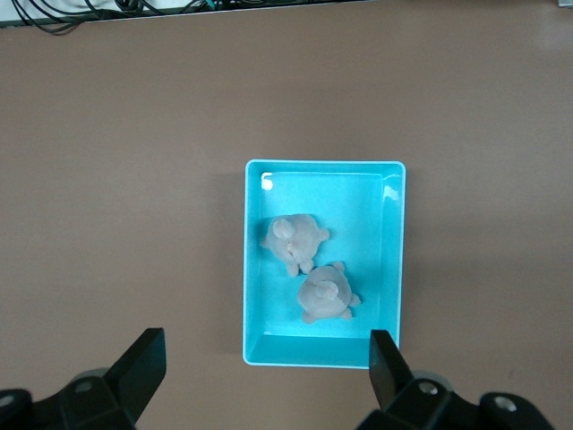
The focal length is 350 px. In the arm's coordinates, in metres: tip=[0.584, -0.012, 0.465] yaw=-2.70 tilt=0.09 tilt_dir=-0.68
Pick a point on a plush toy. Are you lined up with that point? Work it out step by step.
Plush toy: at (293, 237)
Spot straight below the gripper: (293, 255)
Offset right in the image: about -0.001 m
Offset up in the image: about 0.029 m
Image right, in the arm's axes = (cos(yaw), sin(yaw)) = (cos(-2.70), sin(-2.70)) = (-0.904, -0.427)
Image up, in the arm's axes = (-sin(yaw), cos(yaw)) = (0.427, -0.904)
Move = offset right * image right + offset up * image up = -0.001 * (-0.904, -0.427) + 0.029 * (0.427, -0.904) = (0.013, -0.026) m
Goal = tip + move = (0.584, -0.012) + (0.013, -0.026) = (0.597, -0.038) m
Length of the move = sqrt(0.013^2 + (-0.026)^2) = 0.029 m
Lined up (within 0.02 m)? 0.029 >= 0.02, so no
